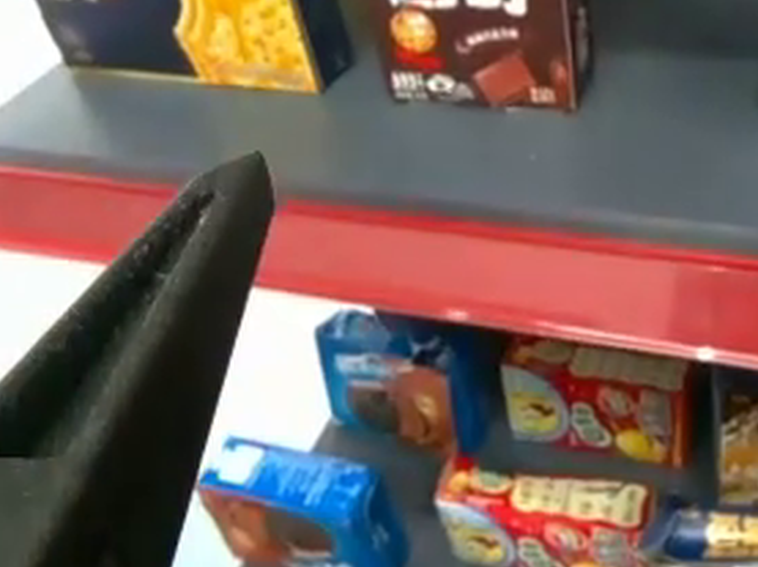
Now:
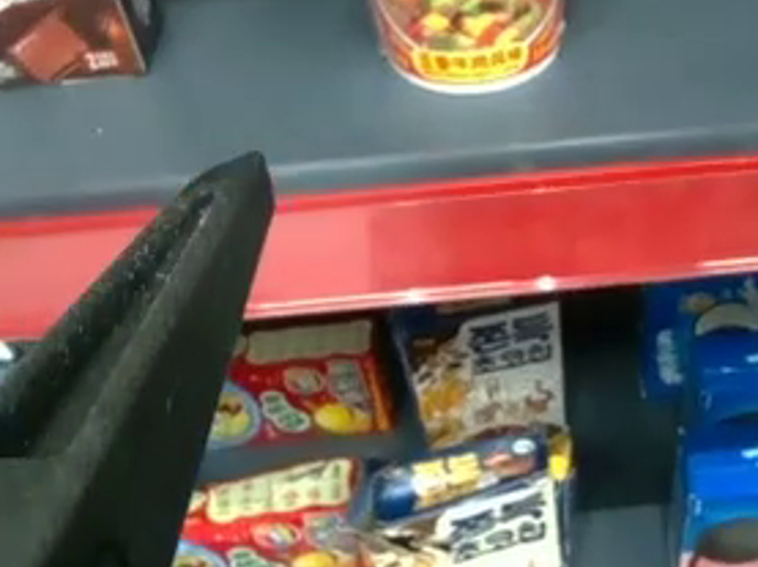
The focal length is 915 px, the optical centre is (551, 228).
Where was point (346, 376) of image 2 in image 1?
[654, 409]
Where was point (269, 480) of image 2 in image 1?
[569, 485]
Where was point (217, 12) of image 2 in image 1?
[640, 66]
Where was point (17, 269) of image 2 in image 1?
[446, 261]
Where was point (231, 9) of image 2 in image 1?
[652, 65]
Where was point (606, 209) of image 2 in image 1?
out of view
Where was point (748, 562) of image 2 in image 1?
out of view
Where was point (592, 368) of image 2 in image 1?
out of view
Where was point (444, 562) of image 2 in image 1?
out of view
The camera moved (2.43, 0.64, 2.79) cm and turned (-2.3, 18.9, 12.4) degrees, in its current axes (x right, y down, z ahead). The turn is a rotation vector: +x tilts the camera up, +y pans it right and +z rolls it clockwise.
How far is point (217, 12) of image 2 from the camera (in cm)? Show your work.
Same point in image 1: (640, 66)
Lens distortion: small
Corrected for the turn = (640, 66) rotated by (2.3, -18.9, -12.4) degrees = (293, 40)
Shift in x = 293 - 217 = 76 px
Pixels from centre = 293 - 551 = -258 px
Depth = (focal length · move right - pixels from centre · move ahead) / shift = (915 · 2.43 - (-258) · 2.79) / 76 = (2223.45 - (-719.82)) / 76 = 2943.27 / 76 = 38.7 cm
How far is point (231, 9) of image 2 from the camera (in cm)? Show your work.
Same point in image 1: (652, 65)
Lens distortion: small
Corrected for the turn = (652, 65) rotated by (2.3, -18.9, -12.4) degrees = (305, 37)
Shift in x = 305 - 231 = 74 px
Pixels from centre = 305 - 551 = -246 px
Depth = (focal length · move right - pixels from centre · move ahead) / shift = (915 · 2.43 - (-246) · 2.79) / 74 = (2223.45 - (-686.34)) / 74 = 2909.79 / 74 = 39.3 cm
